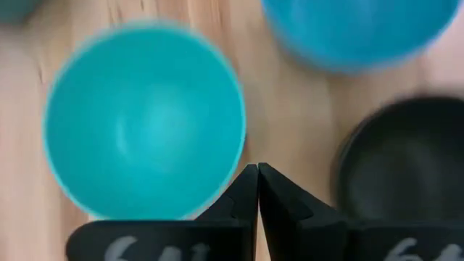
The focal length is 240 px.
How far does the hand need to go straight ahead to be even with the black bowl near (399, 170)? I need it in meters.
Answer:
0.08 meters.
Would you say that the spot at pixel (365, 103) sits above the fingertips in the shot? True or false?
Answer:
True.
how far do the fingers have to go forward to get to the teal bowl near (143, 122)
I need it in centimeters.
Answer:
12 centimeters.
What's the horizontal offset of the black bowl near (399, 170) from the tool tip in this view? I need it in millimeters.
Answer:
134 millimeters right.
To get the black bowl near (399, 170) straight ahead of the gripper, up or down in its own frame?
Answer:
Down.
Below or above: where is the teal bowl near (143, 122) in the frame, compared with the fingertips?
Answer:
Above.
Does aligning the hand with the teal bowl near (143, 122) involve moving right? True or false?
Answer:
False.
